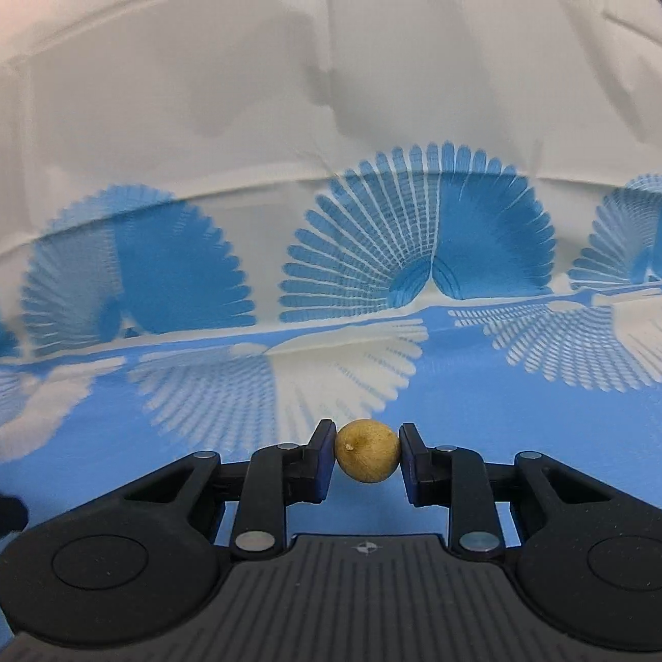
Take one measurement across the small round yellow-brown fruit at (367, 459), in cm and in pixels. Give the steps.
Real size ≈ 2.3 cm
Edges: (367, 419), (367, 483)
Apparent size = 483 − 419 = 64 px
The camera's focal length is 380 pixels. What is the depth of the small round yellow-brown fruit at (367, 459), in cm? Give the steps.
Depth = focal length × real size / apparent size = 380 × 2.3 / 64 = 13.7 cm
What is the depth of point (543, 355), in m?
0.290
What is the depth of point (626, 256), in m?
0.364
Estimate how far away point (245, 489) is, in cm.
7.5
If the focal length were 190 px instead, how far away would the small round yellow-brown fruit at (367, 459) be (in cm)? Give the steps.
Depth = focal length × real size / apparent size = 190 × 2.3 / 64 = 6.8 cm
